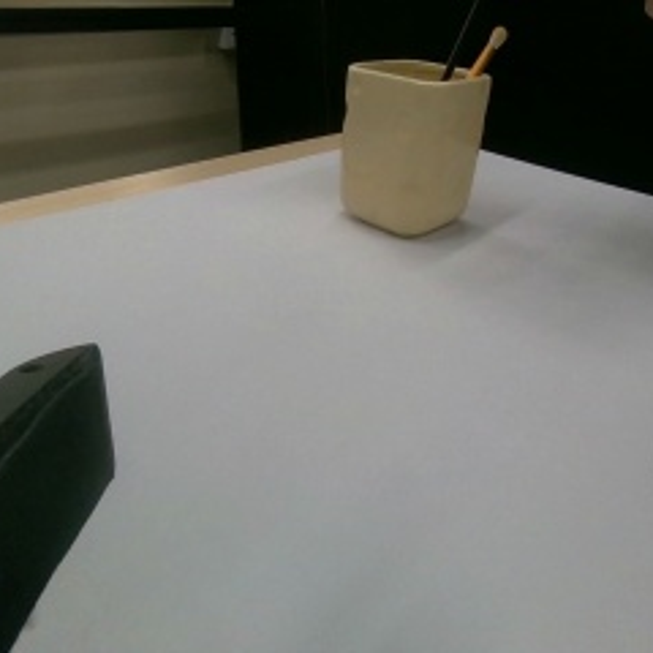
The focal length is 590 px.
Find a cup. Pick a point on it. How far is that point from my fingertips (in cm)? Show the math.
Where the fingertips would meet: at (383, 361), depth ~ 11.2 cm
Cup: at (414, 115), depth ~ 38.5 cm
Ahead = object depth - fingertip depth = 38.5 - 11.2 = 27.3 cm
Right of the fingertips ~ 4.7 cm
Down from the fingertips ~ -14.4 cm
Straight-line distance = sqrt(ahead**2 + right**2 + down**2) = sqrt(27.3**2 + 4.7**2 + (-14.4)**2) = 31.2 cm
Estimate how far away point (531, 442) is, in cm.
25.7
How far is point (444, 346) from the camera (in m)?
0.315
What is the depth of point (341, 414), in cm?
26.4
